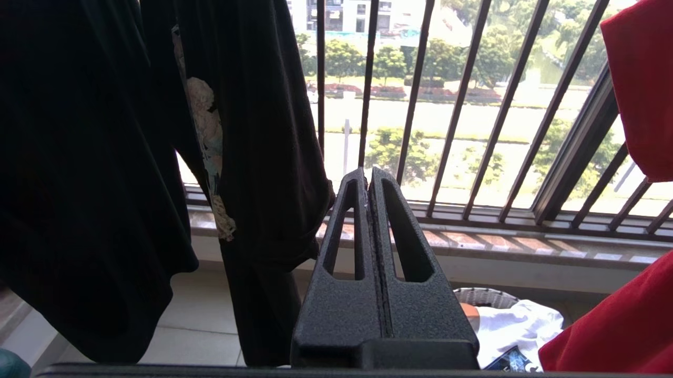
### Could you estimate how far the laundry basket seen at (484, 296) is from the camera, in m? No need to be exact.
1.1 m.

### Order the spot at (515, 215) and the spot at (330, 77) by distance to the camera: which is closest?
The spot at (330, 77).

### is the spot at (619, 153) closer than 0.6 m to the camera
No.

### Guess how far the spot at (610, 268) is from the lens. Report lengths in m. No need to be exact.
1.3 m.

